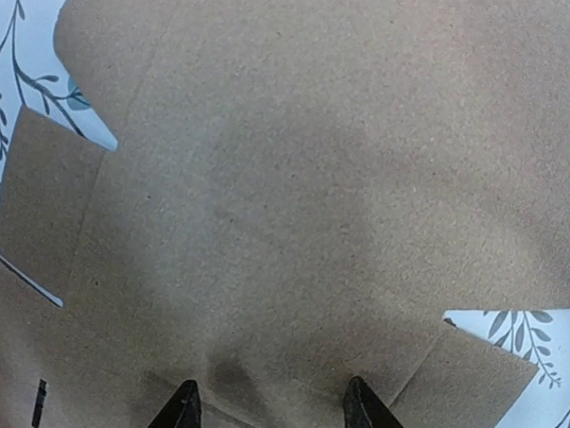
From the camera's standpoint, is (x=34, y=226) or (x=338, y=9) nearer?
(x=338, y=9)

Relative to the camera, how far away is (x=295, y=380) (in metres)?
0.10

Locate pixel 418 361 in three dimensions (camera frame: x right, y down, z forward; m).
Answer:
(0.038, 0.042, 0.093)

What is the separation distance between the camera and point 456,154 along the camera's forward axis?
0.08 metres

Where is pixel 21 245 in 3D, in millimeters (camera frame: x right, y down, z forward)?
(-94, 12, 105)

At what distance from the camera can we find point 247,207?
3.66 inches

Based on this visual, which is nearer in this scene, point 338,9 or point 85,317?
point 338,9

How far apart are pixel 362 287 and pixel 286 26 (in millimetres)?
71

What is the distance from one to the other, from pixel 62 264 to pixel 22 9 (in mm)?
96

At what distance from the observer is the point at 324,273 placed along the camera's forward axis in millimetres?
93

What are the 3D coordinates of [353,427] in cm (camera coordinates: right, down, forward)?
(1.8, 5.5, 8.2)

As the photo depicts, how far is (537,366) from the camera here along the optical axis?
3.47 inches

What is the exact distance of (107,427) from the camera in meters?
0.11

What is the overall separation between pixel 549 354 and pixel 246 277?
0.10 m

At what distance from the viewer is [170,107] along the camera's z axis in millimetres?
92

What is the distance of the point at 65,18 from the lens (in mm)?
92

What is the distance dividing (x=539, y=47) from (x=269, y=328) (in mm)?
110

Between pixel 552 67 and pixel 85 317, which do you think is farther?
pixel 85 317

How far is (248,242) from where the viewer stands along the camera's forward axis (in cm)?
9.4

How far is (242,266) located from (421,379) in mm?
62

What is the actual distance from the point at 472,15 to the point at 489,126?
31 millimetres
